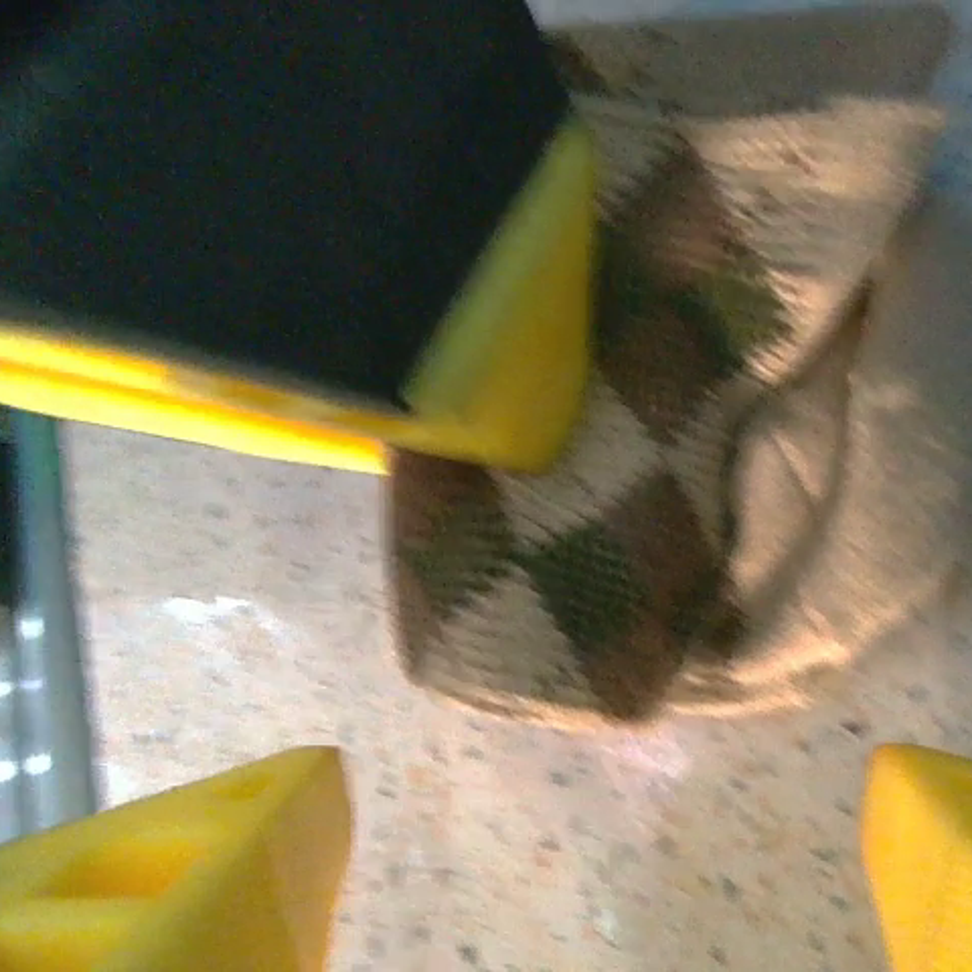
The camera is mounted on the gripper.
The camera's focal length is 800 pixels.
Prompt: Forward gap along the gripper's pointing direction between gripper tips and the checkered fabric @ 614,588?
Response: approx. 1.3 cm

